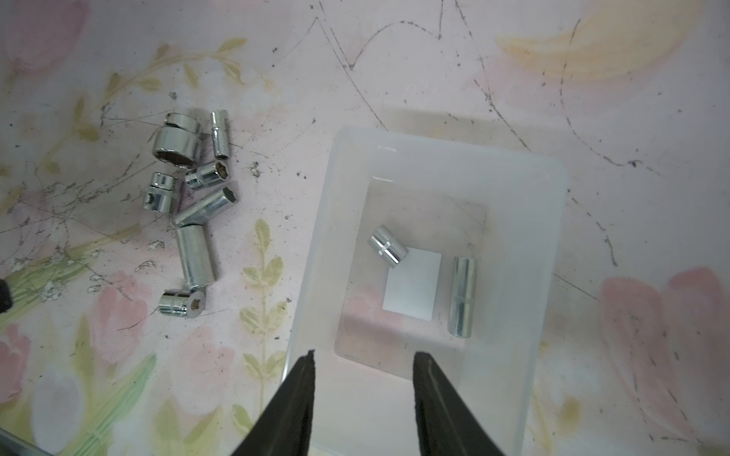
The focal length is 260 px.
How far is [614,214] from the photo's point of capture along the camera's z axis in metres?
0.172

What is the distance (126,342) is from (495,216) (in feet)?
1.057

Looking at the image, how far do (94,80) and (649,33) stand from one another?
0.473 meters

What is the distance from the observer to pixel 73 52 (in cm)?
26.2

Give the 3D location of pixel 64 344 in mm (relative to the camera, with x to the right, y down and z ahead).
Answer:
(-273, 104, 234)

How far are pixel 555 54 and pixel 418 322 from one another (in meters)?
0.207

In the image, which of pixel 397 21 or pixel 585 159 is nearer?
pixel 585 159

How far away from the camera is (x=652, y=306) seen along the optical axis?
0.164 metres

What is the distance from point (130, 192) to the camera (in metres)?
0.237

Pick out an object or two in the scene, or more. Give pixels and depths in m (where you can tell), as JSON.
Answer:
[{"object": "storage box", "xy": [513, 189]}, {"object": "long socket", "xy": [461, 297], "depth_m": 0.169}, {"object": "short socket", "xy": [388, 246], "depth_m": 0.190}]

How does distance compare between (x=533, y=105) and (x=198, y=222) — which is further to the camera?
(x=198, y=222)

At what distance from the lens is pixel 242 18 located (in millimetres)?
232

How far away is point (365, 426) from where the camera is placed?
186mm

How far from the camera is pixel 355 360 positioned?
0.190 m

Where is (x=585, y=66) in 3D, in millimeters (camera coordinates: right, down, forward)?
(160, -104, 182)

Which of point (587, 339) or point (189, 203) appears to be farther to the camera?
point (189, 203)

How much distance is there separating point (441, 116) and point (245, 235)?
0.596 feet

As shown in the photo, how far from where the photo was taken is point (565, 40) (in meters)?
0.186
